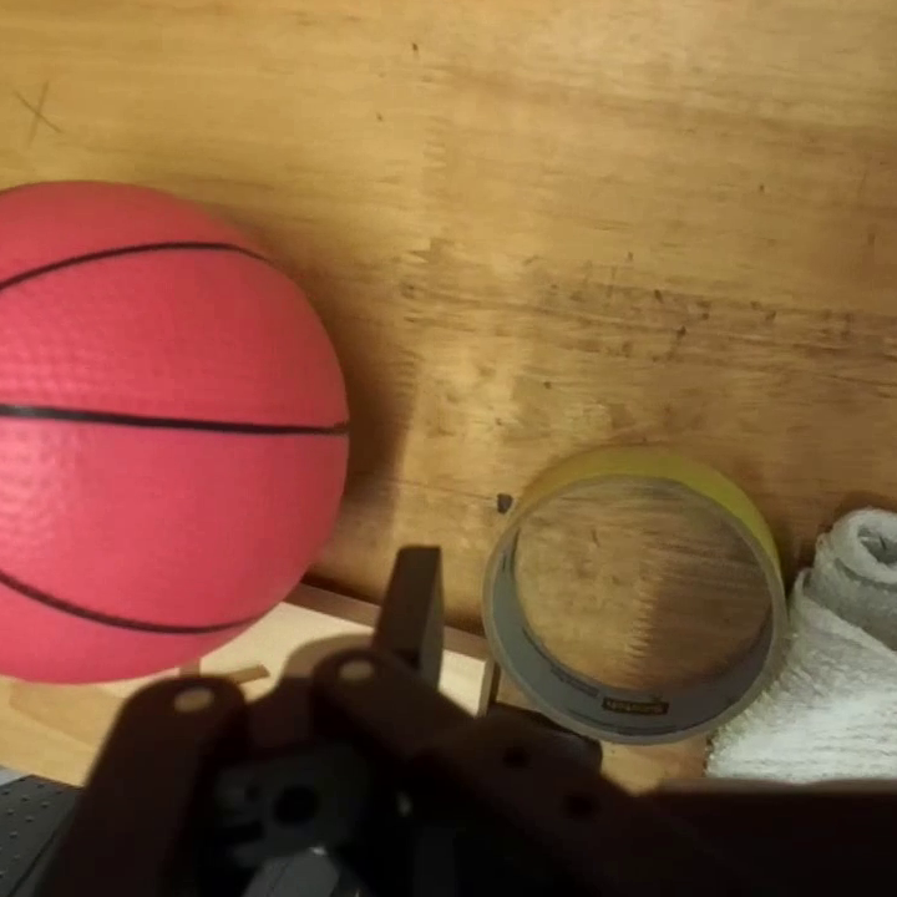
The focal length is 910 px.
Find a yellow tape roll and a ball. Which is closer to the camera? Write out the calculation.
Yellow tape roll: at (638, 710), depth ≈ 26.6 cm
Ball: at (77, 430), depth ≈ 17.0 cm
Compare the depths: 17.0 < 26.6
Closer to the camera: ball
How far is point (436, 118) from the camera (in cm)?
23.6
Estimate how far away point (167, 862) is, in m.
0.08
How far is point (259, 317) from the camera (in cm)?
19.5
